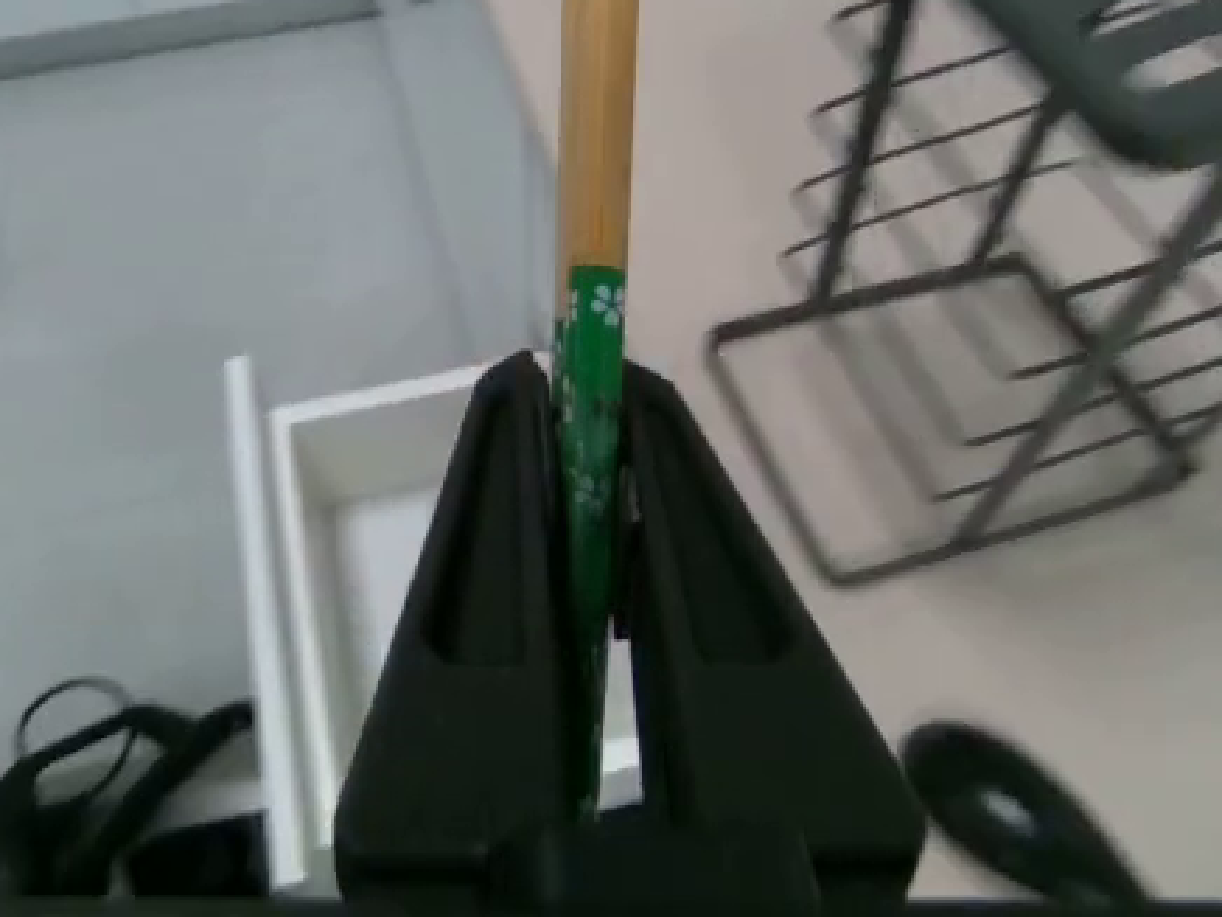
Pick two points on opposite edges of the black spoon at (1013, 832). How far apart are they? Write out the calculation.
True span ≈ 3.1 cm
Endpoints: (985, 865), (1056, 782)
Span in pixels = sqrt((1056 - 985)^2 + (865 - 782)^2) = 109 px
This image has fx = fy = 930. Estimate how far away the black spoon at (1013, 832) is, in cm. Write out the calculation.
Depth = focal length * true span / span in pixels = 930 * 3.1 / 109 = 26.4 cm
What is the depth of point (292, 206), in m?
1.48
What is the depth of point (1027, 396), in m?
0.35
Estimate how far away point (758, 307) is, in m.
0.38
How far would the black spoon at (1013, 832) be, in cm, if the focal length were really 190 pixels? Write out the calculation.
Depth = focal length * true span / span in pixels = 190 * 3.1 / 109 = 5.4 cm
